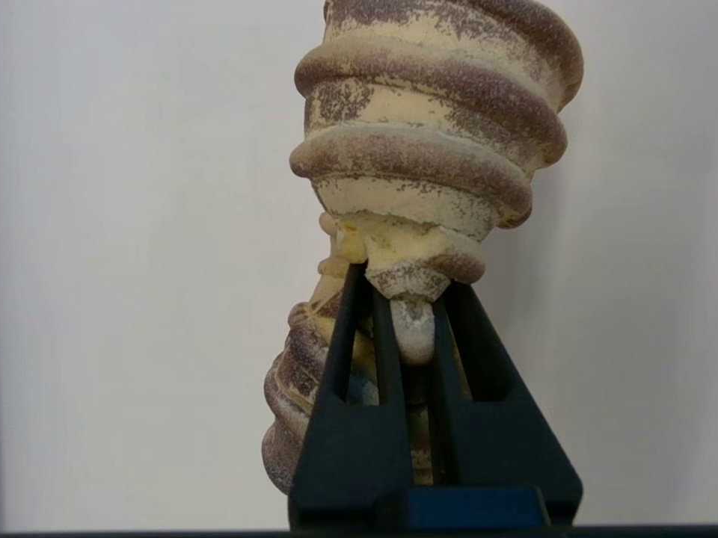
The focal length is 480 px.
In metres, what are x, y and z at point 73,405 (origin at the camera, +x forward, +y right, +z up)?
(0.264, -0.156, -0.075)

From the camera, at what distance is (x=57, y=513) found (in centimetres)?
28.0

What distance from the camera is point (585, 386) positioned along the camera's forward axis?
17.2 centimetres

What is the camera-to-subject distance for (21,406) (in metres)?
0.279

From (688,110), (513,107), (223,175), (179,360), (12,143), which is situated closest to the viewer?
(513,107)

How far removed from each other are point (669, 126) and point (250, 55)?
15.9 centimetres

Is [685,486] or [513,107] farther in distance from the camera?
[685,486]

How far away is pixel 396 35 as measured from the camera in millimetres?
89

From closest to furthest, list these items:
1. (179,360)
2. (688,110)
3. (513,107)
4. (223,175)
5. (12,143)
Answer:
(513,107)
(688,110)
(223,175)
(179,360)
(12,143)

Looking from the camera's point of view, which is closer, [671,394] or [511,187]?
[511,187]

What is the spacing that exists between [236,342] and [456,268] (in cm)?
15.4

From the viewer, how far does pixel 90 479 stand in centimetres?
26.7

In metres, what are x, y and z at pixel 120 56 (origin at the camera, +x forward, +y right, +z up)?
(0.224, -0.110, 0.098)

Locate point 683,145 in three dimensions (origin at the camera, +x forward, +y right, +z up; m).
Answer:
(0.153, 0.105, 0.040)

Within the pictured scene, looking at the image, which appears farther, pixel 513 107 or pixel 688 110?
pixel 688 110

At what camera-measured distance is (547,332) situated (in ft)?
0.572

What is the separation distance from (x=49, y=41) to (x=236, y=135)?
11.6 centimetres

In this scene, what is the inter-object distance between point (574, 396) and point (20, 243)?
28.2cm

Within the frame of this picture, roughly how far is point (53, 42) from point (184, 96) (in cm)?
8.2

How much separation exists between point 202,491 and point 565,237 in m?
0.208

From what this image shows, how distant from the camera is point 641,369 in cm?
16.5

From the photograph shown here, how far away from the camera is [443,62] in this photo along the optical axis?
8.4 cm

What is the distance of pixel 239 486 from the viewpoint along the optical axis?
0.761 ft
